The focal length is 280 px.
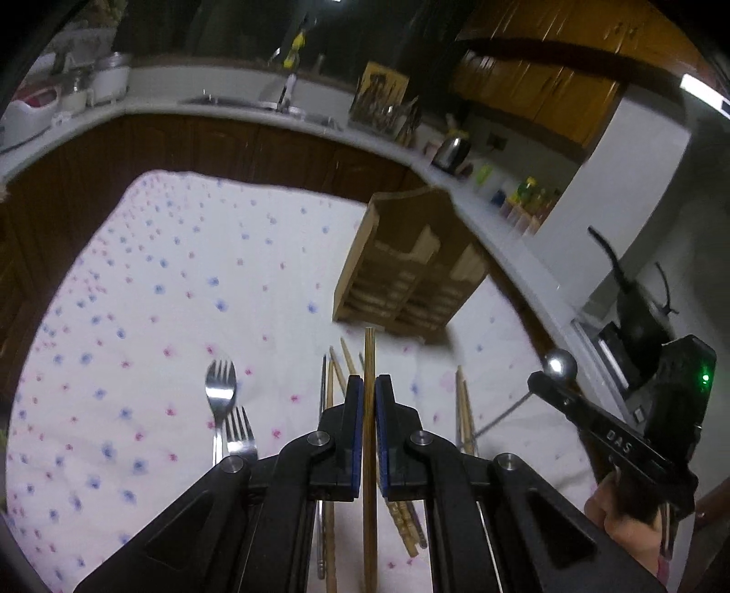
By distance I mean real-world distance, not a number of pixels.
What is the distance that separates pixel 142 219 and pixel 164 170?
74.4cm

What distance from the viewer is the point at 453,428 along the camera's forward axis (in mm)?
355

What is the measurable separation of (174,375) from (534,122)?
143.6 cm

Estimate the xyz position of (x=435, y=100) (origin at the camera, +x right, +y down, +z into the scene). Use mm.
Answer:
(447, -1467, 1510)

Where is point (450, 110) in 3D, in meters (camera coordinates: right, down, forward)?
(0.565, -1.439, 1.575)

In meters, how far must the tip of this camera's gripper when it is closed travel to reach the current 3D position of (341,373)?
0.237

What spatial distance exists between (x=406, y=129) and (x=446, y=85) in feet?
1.910

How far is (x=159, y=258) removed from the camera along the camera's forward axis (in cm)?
39.9

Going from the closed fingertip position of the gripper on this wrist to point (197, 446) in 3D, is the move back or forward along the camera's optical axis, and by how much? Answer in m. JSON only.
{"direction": "forward", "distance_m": 0.097}

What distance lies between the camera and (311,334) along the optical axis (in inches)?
15.84

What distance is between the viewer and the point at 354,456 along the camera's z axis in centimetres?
7.0

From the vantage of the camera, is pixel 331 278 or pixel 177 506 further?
pixel 331 278

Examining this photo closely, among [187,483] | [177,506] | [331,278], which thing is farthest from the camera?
[331,278]

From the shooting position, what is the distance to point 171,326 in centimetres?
32.0

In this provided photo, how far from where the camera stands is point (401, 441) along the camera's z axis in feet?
0.247

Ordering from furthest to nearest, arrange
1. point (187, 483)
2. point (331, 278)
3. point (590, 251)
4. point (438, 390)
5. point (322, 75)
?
point (322, 75) > point (590, 251) > point (331, 278) > point (438, 390) > point (187, 483)

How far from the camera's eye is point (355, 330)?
1.422 ft

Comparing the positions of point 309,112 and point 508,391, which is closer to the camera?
point 508,391

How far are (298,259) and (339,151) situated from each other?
0.847m

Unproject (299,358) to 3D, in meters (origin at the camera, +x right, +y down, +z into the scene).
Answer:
(-0.095, 0.062, 0.365)

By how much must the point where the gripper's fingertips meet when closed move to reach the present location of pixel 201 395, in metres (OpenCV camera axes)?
(-0.195, 0.062, 0.142)

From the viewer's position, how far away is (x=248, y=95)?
1160 millimetres

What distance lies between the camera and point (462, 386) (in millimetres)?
416

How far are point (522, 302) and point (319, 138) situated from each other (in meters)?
1.026

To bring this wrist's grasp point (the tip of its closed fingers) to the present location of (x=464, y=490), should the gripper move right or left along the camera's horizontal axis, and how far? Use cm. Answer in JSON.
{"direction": "right", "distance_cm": 2.2}

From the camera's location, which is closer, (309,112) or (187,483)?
(187,483)

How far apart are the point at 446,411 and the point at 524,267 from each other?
0.660 m
